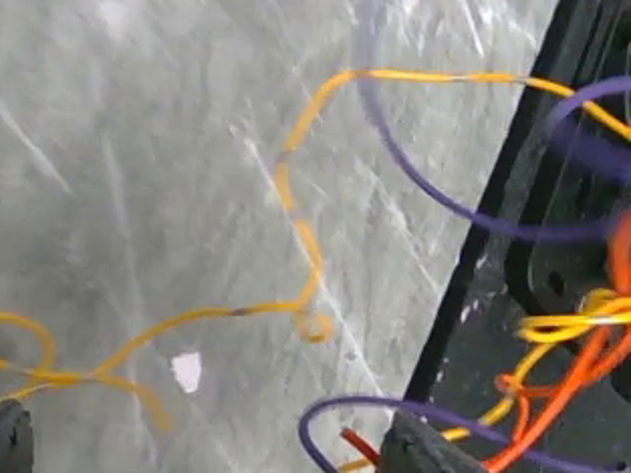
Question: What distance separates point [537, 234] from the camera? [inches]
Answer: 11.4

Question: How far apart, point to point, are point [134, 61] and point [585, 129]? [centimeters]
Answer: 17.3

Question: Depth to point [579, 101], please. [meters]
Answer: 0.310

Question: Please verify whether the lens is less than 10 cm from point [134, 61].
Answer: no

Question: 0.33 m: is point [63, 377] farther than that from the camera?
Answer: no

